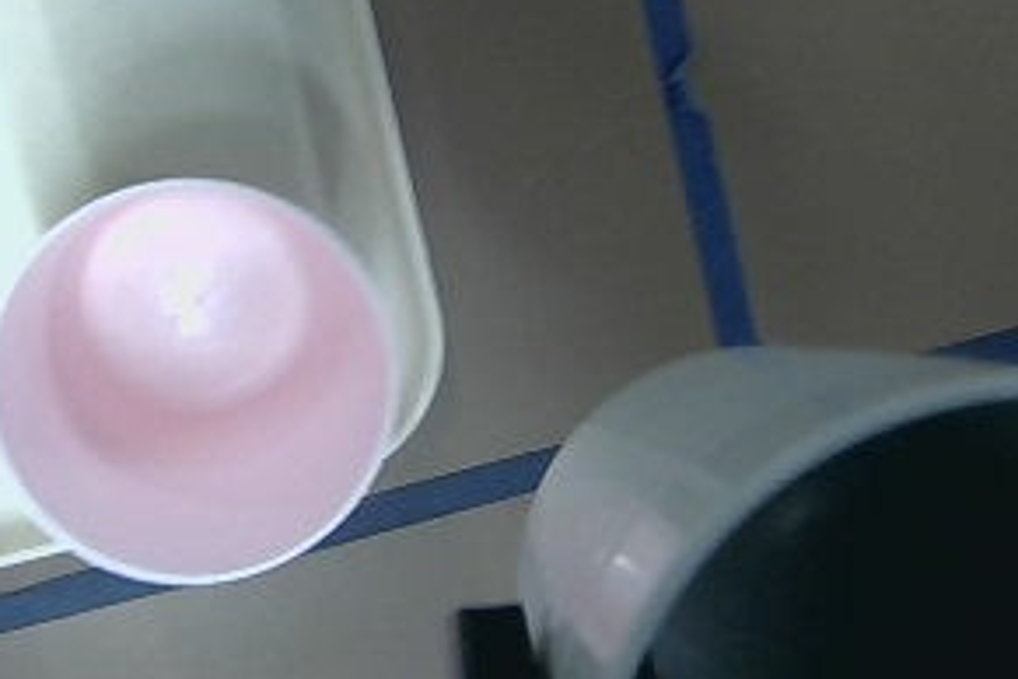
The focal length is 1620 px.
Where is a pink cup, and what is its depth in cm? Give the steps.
Pixel: (190, 376)
Opposite edges: (14, 477), (370, 282)
Size in the image = √((370 − 14)² + (477 − 282)²) = 406 px
Physical size ≈ 8.1 cm
Depth = focal length × physical size / size in the image = 1620 × 8.1 / 406 = 32.3 cm
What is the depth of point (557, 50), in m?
0.393
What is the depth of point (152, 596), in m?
0.390
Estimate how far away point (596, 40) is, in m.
0.394
